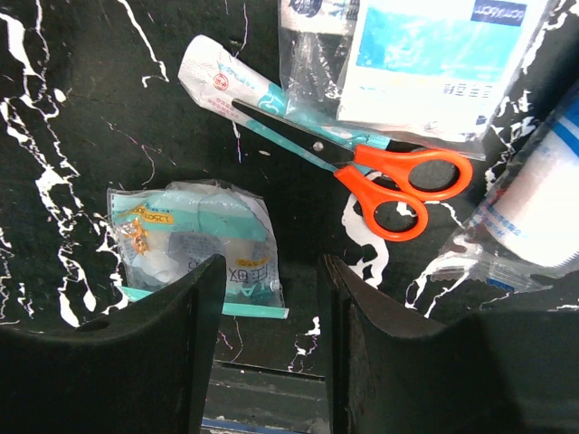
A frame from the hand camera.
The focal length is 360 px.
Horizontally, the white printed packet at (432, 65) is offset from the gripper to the right.
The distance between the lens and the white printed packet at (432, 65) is 10.1 cm.
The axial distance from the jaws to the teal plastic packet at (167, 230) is 0.8 cm.
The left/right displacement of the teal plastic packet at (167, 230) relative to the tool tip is 4.2 cm to the left.
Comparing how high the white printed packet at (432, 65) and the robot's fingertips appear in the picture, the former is higher.
